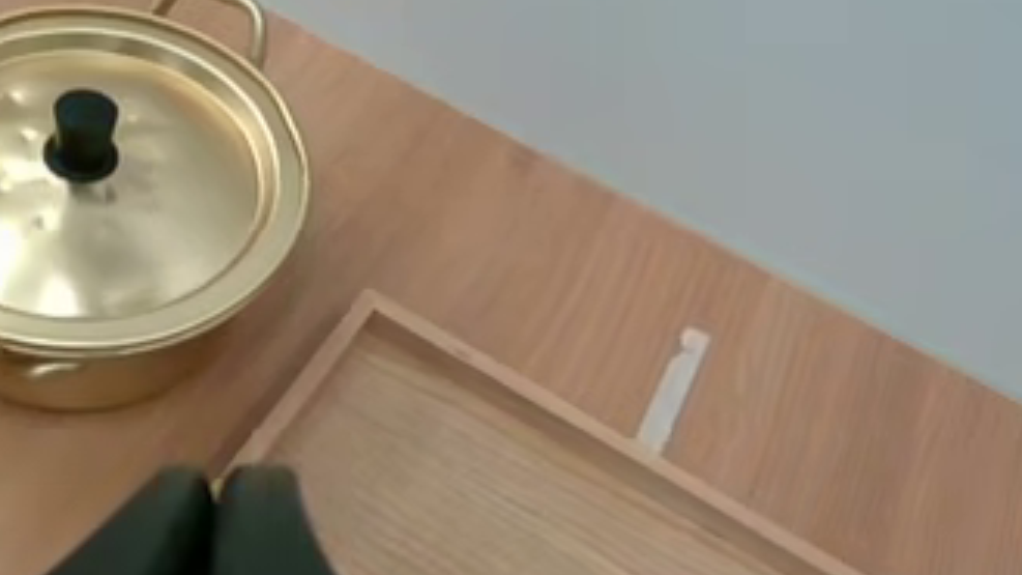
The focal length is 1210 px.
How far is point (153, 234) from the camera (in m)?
0.43
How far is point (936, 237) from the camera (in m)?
0.52
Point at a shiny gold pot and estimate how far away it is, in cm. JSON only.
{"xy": [73, 181], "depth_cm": 43.3}
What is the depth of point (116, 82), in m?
0.48
